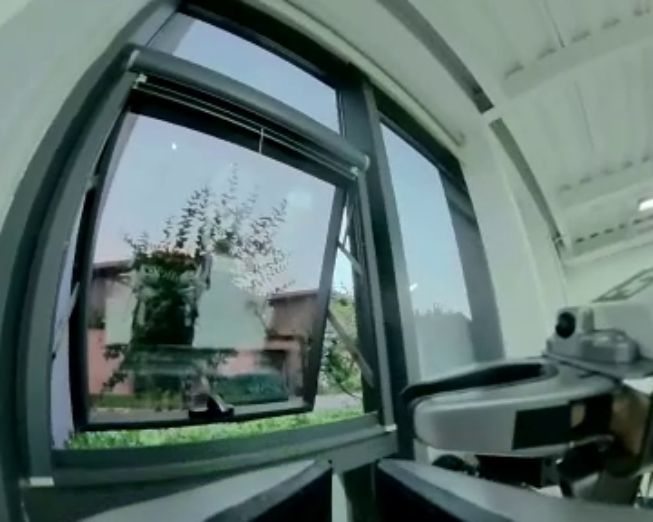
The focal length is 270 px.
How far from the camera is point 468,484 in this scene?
6.2cm

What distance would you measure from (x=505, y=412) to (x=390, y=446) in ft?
2.009

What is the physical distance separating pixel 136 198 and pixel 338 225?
556mm

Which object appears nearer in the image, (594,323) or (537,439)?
(537,439)

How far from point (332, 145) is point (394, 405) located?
29.63 inches

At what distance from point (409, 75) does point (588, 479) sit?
165.4cm

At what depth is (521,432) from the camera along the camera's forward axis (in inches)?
3.67

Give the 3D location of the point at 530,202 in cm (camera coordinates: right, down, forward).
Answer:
(180.4, -61.5, 214.2)

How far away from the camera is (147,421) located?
54.6cm

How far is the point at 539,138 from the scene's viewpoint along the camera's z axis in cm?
188.4

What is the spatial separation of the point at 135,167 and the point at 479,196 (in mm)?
1557

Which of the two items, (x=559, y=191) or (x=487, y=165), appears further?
(x=559, y=191)

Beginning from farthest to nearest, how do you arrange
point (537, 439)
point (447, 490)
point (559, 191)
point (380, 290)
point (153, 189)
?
point (559, 191) > point (380, 290) > point (153, 189) > point (537, 439) > point (447, 490)

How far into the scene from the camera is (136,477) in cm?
28.0

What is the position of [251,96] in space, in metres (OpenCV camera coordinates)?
(-0.195, -0.430, 0.687)

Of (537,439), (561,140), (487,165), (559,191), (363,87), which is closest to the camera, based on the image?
(537,439)

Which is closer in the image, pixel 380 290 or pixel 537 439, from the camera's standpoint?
pixel 537 439

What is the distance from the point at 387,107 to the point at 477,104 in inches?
28.36

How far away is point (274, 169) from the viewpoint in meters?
0.782

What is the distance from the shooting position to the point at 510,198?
4.294 ft

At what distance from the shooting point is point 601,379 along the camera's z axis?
0.088 metres

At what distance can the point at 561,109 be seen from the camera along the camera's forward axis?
164.0 cm

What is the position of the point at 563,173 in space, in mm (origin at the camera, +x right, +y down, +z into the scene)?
(2262, -991, 2179)
